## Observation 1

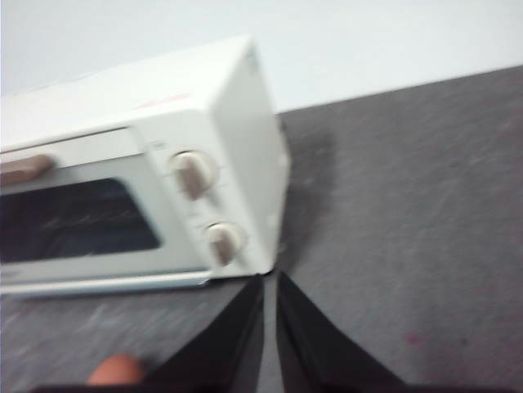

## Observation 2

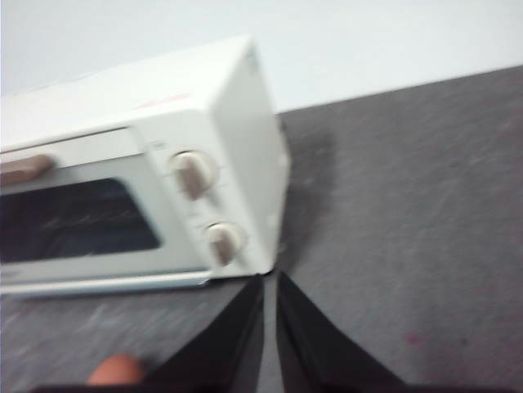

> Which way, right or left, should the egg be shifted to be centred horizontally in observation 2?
Right.
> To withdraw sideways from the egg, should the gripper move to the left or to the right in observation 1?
Right.
